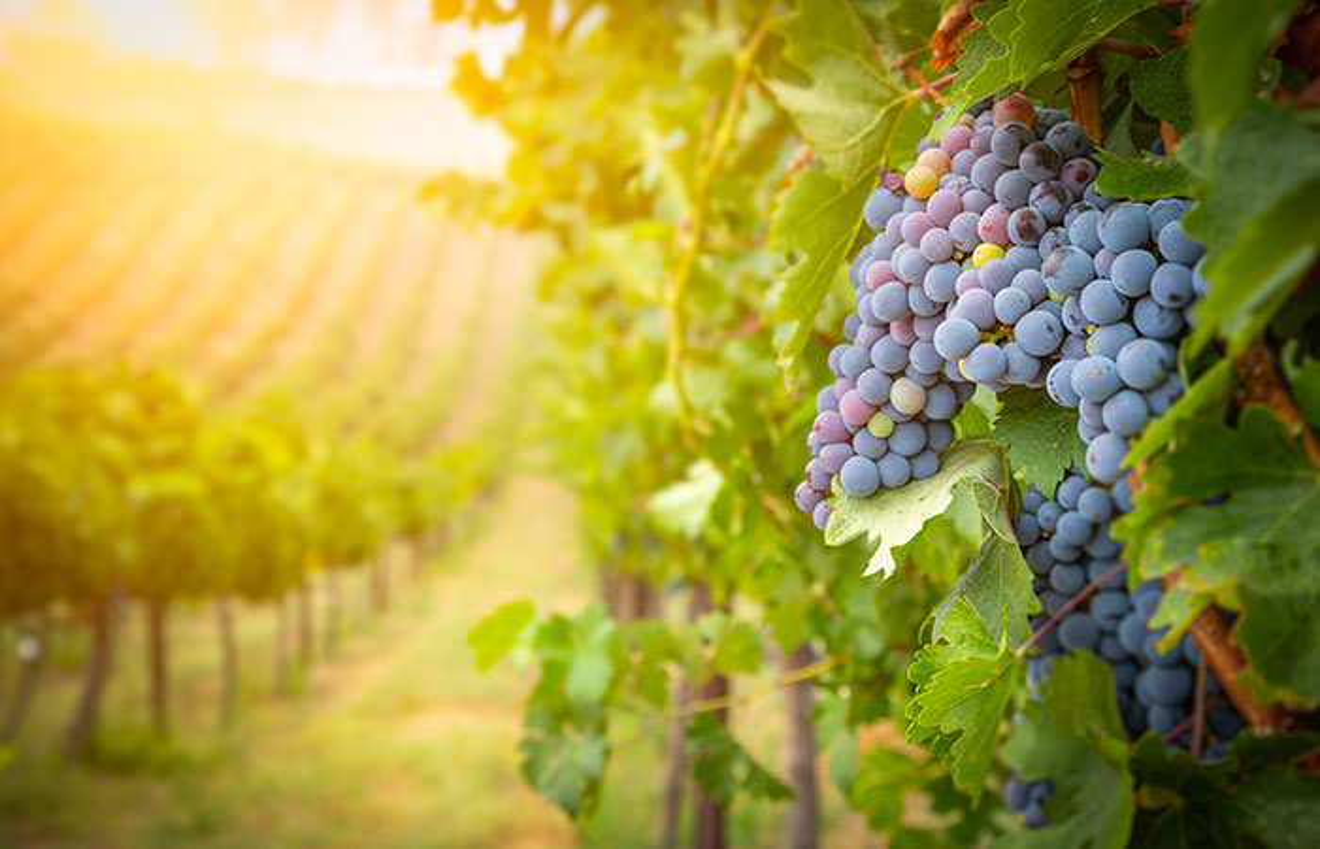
Looking at this photo, what's the depth of the grape bunch located at (949, 295) (cm)? Round it. Answer: 35
How do the grape leaf located at (962, 695) and the grape stem located at (1070, 606) compare, which is closer to the camera? Answer: grape leaf
Tell me the width of the grape bunch located at (949, 295) in the real world. Use cm. Round it. Answer: 9
What is the longest dimension of the grape bunch located at (949, 295) (cm)? Round it. Answer: 17
Would the grape leaf located at (962, 695) go between two walls 3.6 centimeters apart? Reply YES or NO. Answer: NO
